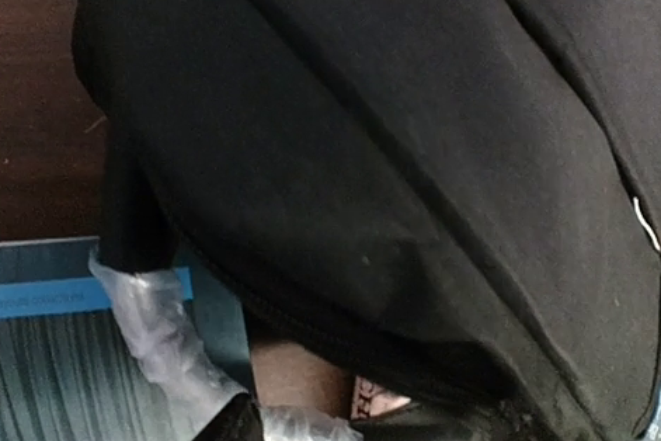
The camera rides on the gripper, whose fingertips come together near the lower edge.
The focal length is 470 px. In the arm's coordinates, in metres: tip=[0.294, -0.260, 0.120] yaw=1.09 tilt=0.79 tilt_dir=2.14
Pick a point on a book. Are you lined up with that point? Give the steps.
Book: at (34, 400)
Spot straight below the gripper: (261, 353)
Error right in the picture ~ -0.088 m
Error up in the picture ~ -0.015 m
Picture right, in the arm's axes = (cos(yaw), sin(yaw)) = (cos(1.09), sin(1.09)) = (0.462, 0.887)
Picture up, in the arm's axes = (-sin(yaw), cos(yaw)) = (-0.887, 0.462)
Move = error right * picture right + error up * picture up = -0.088 * (0.462, 0.887) + (-0.015) * (-0.887, 0.462) = (-0.027, -0.085) m
Goal = tip + move = (0.294, -0.260) + (-0.027, -0.085) = (0.267, -0.345) m
Distance to move = sqrt((-0.027)**2 + (-0.085)**2) = 0.089 m
Lined up (within 0.02 m)? 0.089 >= 0.02, so no
